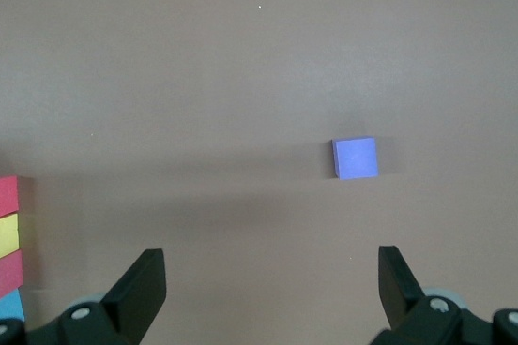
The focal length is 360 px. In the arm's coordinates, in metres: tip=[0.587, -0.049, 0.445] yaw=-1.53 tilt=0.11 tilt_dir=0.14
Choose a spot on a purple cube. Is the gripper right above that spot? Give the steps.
Purple cube: at (355, 153)
Spot straight below the gripper: (290, 154)
Offset right in the image ~ 0.100 m
Offset up in the image ~ 0.007 m
Image right, in the arm's axes = (cos(yaw), sin(yaw)) = (cos(-1.53), sin(-1.53)) = (0.041, -0.999)
Image up, in the arm's axes = (-sin(yaw), cos(yaw)) = (0.999, 0.041)
Move = offset right * image right + offset up * image up = 0.100 * (0.041, -0.999) + 0.007 * (0.999, 0.041) = (0.011, -0.100) m
Goal = tip + move = (0.587, -0.049) + (0.011, -0.100) = (0.598, -0.149) m
Distance to move = sqrt(0.011**2 + (-0.100)**2) = 0.101 m
Lined up (within 0.02 m)? 0.101 >= 0.02, so no
